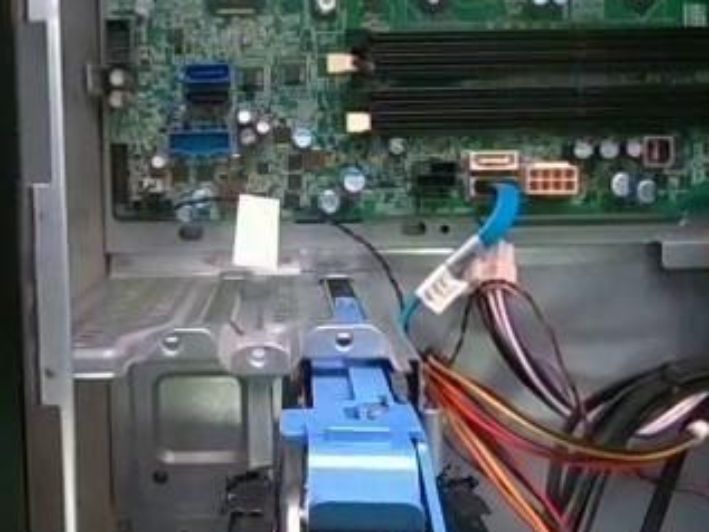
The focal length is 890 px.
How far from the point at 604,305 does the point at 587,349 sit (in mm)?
18

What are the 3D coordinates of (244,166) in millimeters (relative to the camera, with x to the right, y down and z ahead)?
(-40, -36, 317)

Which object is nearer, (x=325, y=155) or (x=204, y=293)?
(x=204, y=293)

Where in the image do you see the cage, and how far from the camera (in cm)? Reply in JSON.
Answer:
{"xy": [182, 396], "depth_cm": 34.2}

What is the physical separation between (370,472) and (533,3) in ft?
0.75

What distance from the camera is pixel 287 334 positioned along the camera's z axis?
0.20 m

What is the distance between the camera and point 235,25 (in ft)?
1.02

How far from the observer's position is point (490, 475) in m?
0.29

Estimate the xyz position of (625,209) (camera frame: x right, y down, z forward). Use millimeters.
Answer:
(98, -21, 330)

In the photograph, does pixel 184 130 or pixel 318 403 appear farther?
pixel 184 130

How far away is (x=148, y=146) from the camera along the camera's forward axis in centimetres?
31.4

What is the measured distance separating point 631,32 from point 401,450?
0.739ft

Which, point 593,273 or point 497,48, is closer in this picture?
point 497,48

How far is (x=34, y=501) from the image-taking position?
0.17 m

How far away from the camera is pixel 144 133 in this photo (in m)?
0.31

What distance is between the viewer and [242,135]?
30.8 centimetres

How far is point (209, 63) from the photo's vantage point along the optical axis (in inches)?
12.00

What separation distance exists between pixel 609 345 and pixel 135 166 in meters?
0.19

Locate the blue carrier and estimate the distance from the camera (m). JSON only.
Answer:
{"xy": [358, 497], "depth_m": 0.134}
